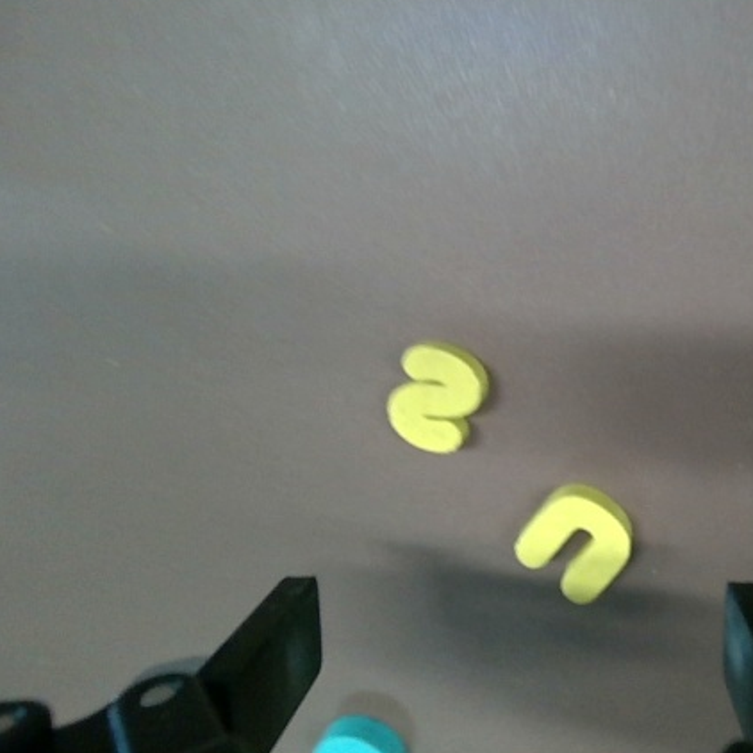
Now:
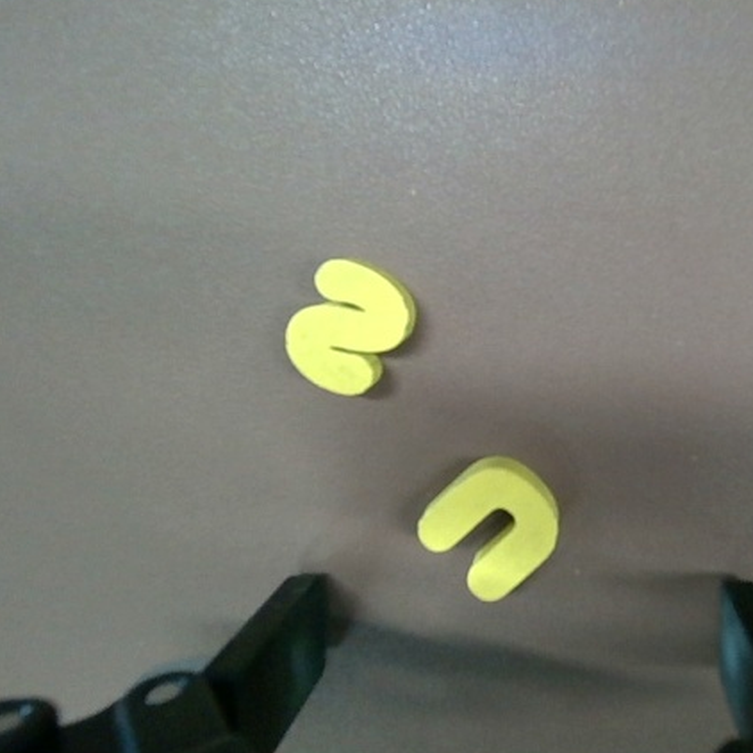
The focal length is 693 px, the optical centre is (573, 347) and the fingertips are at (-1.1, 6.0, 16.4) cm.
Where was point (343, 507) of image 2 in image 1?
[453, 538]
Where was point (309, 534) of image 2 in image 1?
[428, 559]
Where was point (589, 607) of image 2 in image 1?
[669, 599]
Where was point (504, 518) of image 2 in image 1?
[584, 536]
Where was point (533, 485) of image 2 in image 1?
[604, 507]
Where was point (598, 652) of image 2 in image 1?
[683, 635]
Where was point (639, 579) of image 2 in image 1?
[709, 572]
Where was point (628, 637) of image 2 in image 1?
[707, 621]
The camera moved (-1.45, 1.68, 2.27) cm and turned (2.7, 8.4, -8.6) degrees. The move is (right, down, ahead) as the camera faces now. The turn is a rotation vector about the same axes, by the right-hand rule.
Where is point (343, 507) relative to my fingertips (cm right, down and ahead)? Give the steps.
In image 1: (453, 538)
Lens distortion: small
Without the rotation = (453, 538) rotated by (-2.7, -8.4, 8.6) degrees = (311, 553)
Parallax in y = 553 - 507 = 46 px
Pixels from centre = 553 - 347 = 206 px
Depth = (focal length * move down - pixels from centre * move ahead) / parallax = (693 * 1.68 - 206 * 2.27) / 46 = (1164.24 - 467.62) / 46 = 696.62 / 46 = 15.1 cm
Right of the camera = (x - centre x) * depth / focal length = (343 - 573) * 15.1 / 693 = -5.0 cm
Down from the camera = (y - centre y) * depth / focal length = (507 - 347) * 15.1 / 693 = 3.5 cm
From the fingertips = (right, down, depth) - fingertips = (-5.0, 3.5, 15.1) - (-1.1, 6.0, 16.4) = (-3.9, -2.5, -1.3) cm
Would the fingertips close on that exact spot? no
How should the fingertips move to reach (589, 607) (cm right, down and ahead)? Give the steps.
In image 1: (669, 599)
Lens distortion: small
Without the rotation = (669, 599) rotated by (-2.7, -8.4, 8.6) degrees = (526, 639)
Parallax in x = 526 - 589 = -63 px
Pixels from centre = 526 - 573 = -47 px
Depth = (focal length * move right - pixels from centre * move ahead) / parallax = (693 * (-1.45) - (-47) * 2.27) / (-63) = (-1004.85 - (-106.69)) / (-63) = -898.16 / (-63) = 14.3 cm
Right of the camera = (x - centre x) * depth / focal length = (589 - 573) * 14.3 / 693 = 0.3 cm
Down from the camera = (y - centre y) * depth / focal length = (607 - 347) * 14.3 / 693 = 5.4 cm
From the fingertips = (right, down, depth) - fingertips = (0.3, 5.4, 14.3) - (-1.1, 6.0, 16.4) = (1.4, -0.6, -2.1) cm
Would the fingertips close on that exact spot? yes
